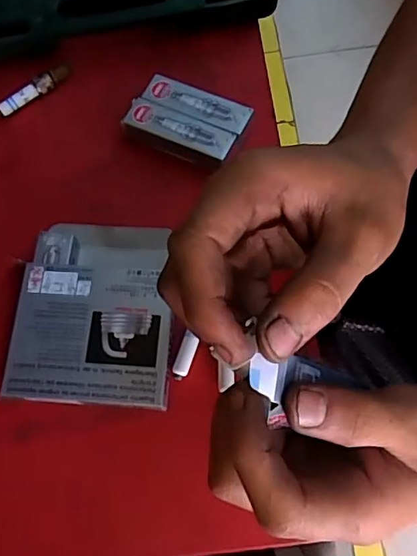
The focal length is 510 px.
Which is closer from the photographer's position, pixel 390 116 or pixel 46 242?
pixel 390 116

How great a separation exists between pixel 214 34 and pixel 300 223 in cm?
26.5

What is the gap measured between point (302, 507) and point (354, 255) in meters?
0.10

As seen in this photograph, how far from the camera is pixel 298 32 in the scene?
6.940ft

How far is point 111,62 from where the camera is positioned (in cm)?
40.3

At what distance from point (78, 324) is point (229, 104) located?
0.633 ft

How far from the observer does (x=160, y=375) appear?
318 mm

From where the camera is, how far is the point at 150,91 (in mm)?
382

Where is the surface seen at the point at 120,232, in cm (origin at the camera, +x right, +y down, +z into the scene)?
(-6.3, -3.4, 36.5)

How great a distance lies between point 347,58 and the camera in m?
1.80

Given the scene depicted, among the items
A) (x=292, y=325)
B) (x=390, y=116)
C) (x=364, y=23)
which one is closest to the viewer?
(x=292, y=325)

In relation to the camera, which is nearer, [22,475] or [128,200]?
[22,475]

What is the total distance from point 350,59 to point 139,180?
1.69 m

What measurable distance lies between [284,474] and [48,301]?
0.20 metres

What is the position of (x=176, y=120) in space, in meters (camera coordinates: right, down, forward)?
(-0.024, -0.118, 0.373)

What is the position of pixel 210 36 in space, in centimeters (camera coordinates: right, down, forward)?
(0.2, -19.8, 40.5)

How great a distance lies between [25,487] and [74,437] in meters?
0.04

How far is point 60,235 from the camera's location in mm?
349

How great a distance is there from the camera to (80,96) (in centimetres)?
41.1

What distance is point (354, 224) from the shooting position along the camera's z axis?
20.4cm

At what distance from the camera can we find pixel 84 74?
408 mm

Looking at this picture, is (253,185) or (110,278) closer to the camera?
(253,185)

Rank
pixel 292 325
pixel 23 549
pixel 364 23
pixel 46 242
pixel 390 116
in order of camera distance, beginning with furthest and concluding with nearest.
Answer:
1. pixel 364 23
2. pixel 46 242
3. pixel 23 549
4. pixel 390 116
5. pixel 292 325
